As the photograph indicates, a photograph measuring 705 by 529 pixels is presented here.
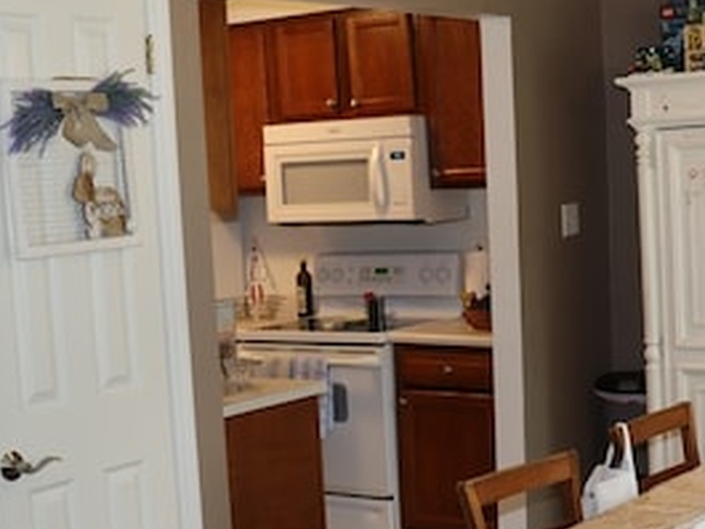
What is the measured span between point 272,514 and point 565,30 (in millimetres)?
2313

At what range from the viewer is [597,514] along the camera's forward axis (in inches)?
126

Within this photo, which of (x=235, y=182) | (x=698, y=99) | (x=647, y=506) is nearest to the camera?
(x=647, y=506)

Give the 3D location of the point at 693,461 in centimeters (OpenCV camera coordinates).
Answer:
(87, 50, 373)

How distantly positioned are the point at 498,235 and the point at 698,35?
3.25 feet

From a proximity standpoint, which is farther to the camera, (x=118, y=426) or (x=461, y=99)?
(x=461, y=99)

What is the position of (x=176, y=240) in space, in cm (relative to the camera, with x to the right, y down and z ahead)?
(-46, -6, 390)

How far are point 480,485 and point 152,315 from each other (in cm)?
116

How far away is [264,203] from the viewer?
23.0 ft

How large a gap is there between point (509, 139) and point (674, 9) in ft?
2.50

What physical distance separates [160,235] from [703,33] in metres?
2.30

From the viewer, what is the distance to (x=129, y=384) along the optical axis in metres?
3.76

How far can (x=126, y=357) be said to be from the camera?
3751mm

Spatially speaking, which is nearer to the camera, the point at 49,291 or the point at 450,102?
the point at 49,291

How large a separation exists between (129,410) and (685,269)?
2.29 m

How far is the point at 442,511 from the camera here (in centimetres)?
583

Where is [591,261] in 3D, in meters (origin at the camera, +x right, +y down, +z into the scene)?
(0.96, -0.01, 5.88)

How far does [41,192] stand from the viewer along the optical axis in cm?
352

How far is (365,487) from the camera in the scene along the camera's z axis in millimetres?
5978

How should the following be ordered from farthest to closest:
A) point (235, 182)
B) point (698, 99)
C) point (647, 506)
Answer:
point (235, 182), point (698, 99), point (647, 506)

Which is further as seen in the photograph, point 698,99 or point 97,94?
point 698,99

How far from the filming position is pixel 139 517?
3791mm

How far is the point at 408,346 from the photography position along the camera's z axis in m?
5.86
